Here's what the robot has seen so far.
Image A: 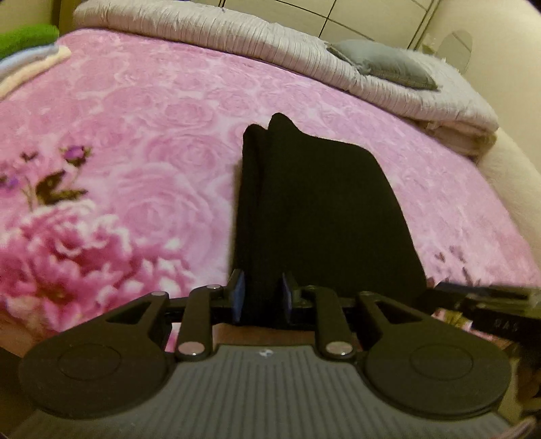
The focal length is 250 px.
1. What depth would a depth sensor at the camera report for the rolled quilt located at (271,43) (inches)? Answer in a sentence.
In this image, the depth of the rolled quilt located at (271,43) is roughly 25.8 inches.
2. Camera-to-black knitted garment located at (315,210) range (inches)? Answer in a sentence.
The depth at the black knitted garment located at (315,210) is 9.5 inches.
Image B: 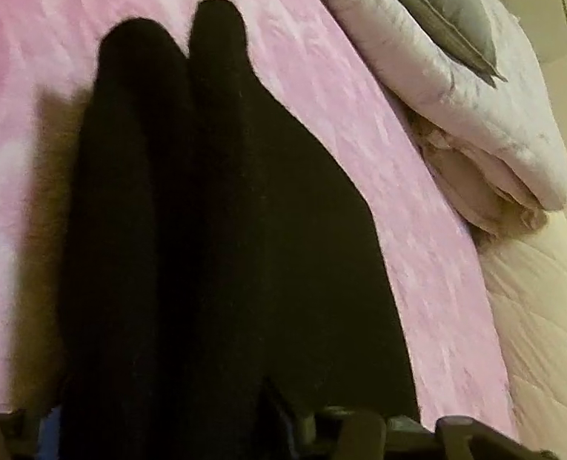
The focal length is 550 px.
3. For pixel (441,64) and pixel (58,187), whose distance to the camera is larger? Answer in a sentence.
When pixel (441,64) and pixel (58,187) are compared by camera distance, the farther is pixel (441,64).
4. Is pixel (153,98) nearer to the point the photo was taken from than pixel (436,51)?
yep
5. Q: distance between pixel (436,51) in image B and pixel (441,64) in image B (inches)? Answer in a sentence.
The segment joining pixel (436,51) in image B and pixel (441,64) in image B has a length of 0.9 inches.
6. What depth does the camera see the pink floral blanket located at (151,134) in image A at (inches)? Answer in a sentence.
From where the picture was taken, the pink floral blanket located at (151,134) in image A is about 12.1 inches away.
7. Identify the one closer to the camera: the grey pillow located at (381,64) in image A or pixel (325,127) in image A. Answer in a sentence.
From the camera's viewpoint, the closer of the grey pillow located at (381,64) in image A and pixel (325,127) in image A is pixel (325,127) in image A.
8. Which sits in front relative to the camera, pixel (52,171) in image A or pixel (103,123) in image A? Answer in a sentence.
When pixel (52,171) in image A and pixel (103,123) in image A are compared by distance to the camera, the closer is pixel (52,171) in image A.
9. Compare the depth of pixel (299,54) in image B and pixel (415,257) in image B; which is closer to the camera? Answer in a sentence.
Between pixel (299,54) in image B and pixel (415,257) in image B, the one that comes first in depth is pixel (299,54) in image B.
